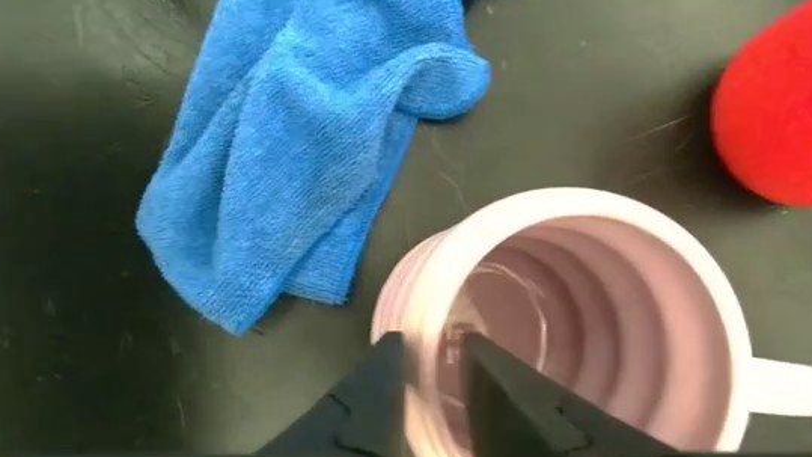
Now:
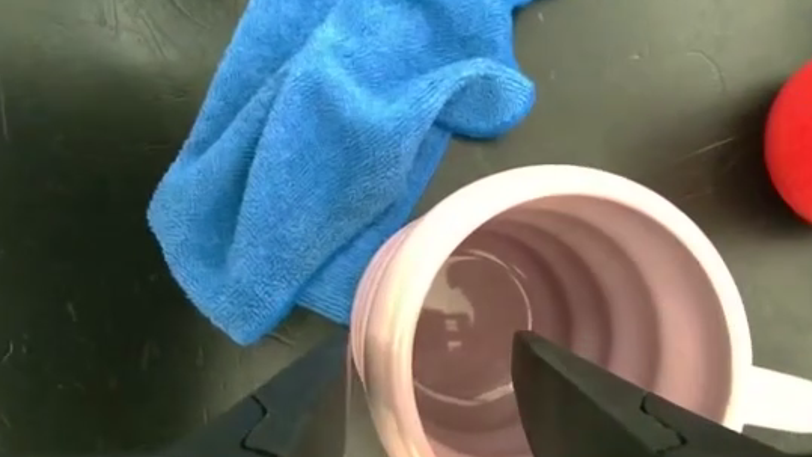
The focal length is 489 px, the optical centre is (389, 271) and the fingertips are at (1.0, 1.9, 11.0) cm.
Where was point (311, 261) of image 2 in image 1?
[293, 250]
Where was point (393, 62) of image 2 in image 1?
[353, 57]
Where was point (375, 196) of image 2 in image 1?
[349, 183]
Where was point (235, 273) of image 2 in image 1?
[221, 267]
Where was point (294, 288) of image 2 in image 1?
[279, 277]
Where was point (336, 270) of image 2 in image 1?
[318, 256]
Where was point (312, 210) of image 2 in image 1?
[290, 202]
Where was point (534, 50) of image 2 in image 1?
[489, 36]
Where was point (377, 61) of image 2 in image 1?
[337, 57]
